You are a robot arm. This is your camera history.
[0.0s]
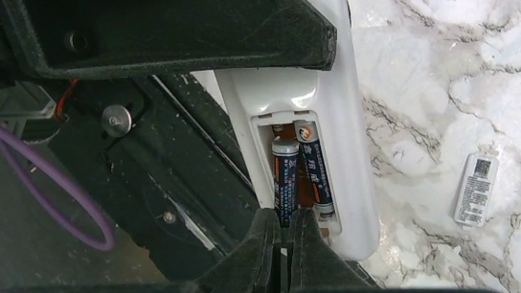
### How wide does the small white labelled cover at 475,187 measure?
approximately 26 mm

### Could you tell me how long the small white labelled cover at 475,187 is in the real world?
approximately 62 mm

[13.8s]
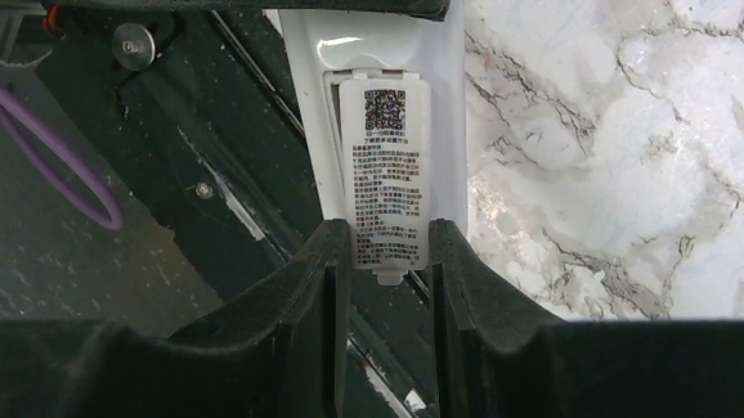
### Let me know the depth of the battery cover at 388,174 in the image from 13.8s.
approximately 139 mm

